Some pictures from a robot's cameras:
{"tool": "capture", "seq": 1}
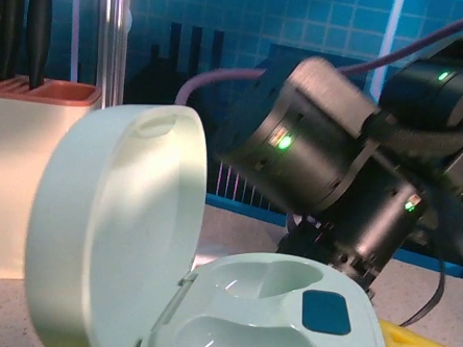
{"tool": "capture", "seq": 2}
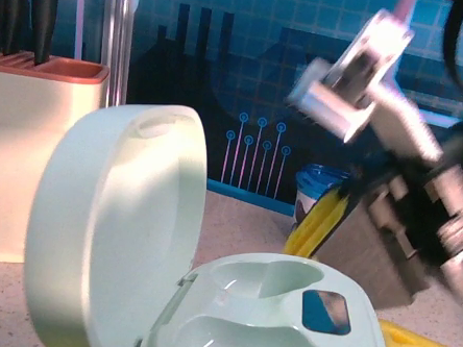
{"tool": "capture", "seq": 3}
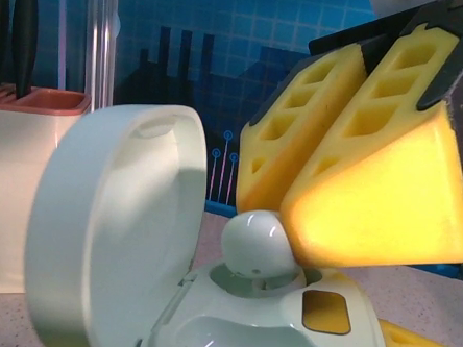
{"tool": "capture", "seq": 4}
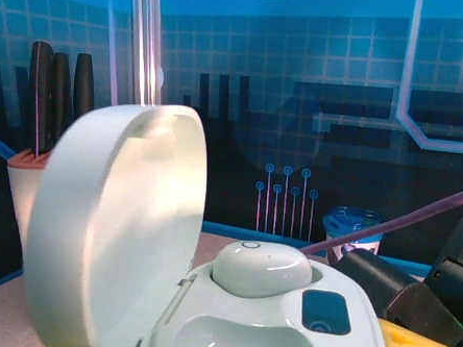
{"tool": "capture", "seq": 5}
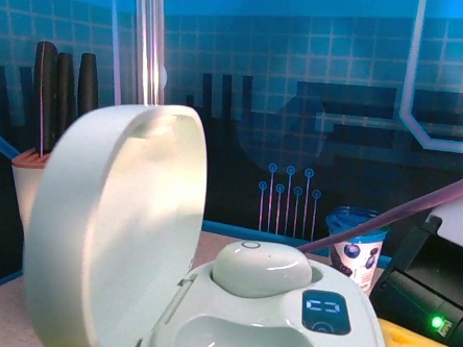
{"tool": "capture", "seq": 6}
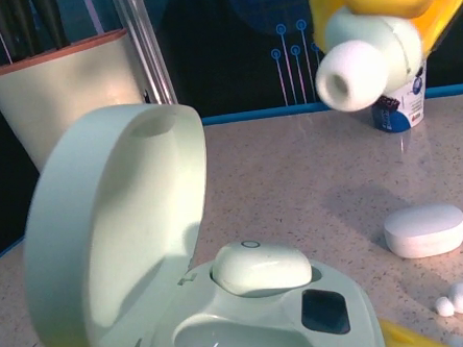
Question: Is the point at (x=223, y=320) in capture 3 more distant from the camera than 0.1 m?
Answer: nope

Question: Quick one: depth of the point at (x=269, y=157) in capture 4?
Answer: 0.791 m

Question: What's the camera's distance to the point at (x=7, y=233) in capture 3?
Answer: 0.418 m

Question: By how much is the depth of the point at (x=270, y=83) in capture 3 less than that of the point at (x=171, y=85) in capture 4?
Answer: 0.132 m

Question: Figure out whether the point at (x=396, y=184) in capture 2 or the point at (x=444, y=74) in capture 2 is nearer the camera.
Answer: the point at (x=396, y=184) in capture 2

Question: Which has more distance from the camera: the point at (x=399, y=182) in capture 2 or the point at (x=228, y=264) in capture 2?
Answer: the point at (x=399, y=182) in capture 2

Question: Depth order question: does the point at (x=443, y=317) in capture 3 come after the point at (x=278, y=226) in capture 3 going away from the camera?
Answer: yep

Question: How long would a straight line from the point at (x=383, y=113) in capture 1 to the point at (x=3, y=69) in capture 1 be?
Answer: 0.416 m

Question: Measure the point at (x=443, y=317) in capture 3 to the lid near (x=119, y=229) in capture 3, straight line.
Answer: 0.549 m

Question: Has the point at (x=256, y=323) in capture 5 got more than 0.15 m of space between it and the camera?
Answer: nope

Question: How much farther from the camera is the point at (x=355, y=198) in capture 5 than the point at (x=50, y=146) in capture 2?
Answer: 0.335 m

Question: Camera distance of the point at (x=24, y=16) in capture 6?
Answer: 0.443 m

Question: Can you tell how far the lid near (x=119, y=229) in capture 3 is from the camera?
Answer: 0.072 m

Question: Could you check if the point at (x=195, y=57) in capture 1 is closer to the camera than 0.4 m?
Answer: nope

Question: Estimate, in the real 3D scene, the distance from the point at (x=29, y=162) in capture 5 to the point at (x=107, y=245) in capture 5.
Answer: 0.409 m

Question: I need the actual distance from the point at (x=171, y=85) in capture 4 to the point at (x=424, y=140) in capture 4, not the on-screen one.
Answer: 0.499 m

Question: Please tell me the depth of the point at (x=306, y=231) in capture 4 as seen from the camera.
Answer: 0.787 m

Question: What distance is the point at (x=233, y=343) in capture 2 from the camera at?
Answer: 0.067 m

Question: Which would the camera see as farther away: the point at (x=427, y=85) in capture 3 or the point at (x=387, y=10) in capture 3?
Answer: the point at (x=387, y=10) in capture 3

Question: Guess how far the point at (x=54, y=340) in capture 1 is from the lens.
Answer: 0.061 m

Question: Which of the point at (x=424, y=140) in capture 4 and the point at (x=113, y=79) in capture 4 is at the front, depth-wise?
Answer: the point at (x=424, y=140) in capture 4

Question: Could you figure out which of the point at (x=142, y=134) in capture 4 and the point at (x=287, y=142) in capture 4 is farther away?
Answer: the point at (x=287, y=142) in capture 4

